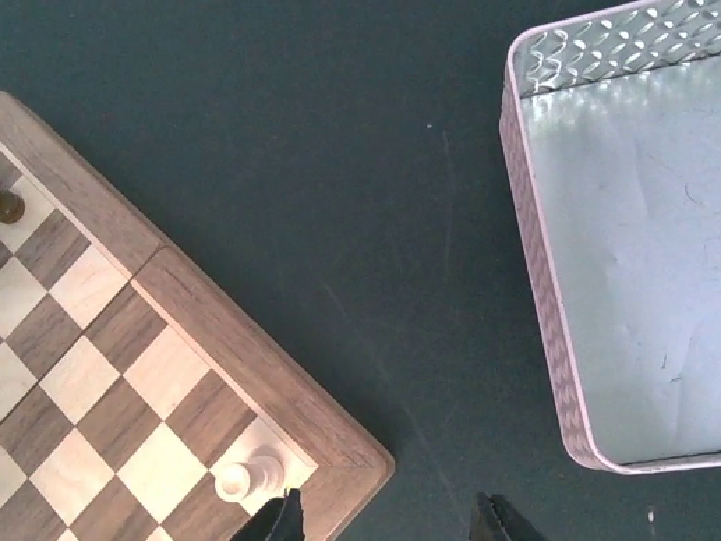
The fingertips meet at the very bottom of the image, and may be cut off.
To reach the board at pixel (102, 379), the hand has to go left.
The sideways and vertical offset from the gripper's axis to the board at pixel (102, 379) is 12.4 centimetres to the left and 5.1 centimetres down.
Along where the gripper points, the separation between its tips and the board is 13.4 centimetres.
